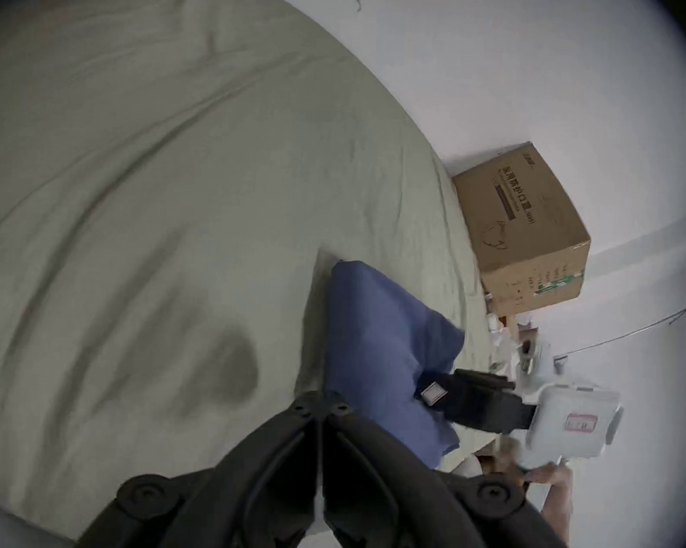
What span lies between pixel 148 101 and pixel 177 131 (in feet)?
0.128

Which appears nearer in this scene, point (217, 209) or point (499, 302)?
point (217, 209)

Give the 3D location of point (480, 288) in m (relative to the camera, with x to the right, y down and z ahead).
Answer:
(0.482, 0.045, 0.797)

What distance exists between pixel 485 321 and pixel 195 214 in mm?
867

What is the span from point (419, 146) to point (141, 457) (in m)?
0.906

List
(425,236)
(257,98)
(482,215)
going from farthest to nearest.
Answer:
(482,215), (425,236), (257,98)

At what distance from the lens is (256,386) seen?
0.406 ft

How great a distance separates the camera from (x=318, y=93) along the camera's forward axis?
1.014ft

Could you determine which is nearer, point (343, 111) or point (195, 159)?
point (195, 159)

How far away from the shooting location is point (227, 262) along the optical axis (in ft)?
0.442

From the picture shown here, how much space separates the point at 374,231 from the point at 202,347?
224 mm

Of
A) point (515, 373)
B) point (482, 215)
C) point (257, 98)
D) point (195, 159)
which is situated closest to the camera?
point (195, 159)

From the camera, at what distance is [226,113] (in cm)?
16.7

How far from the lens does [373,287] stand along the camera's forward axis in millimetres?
184

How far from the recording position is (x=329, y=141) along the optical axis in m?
0.276

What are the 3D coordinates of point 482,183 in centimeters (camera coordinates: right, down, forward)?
(68.1, -44.7, 105.2)

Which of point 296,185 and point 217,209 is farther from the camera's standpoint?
point 296,185

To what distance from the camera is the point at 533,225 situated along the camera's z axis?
803mm

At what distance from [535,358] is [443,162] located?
147.9 centimetres

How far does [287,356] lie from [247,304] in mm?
42

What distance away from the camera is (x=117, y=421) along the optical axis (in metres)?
0.063

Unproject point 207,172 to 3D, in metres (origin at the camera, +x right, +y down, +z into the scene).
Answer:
(-0.087, -0.069, 0.140)

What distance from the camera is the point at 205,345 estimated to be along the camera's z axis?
11.0 cm
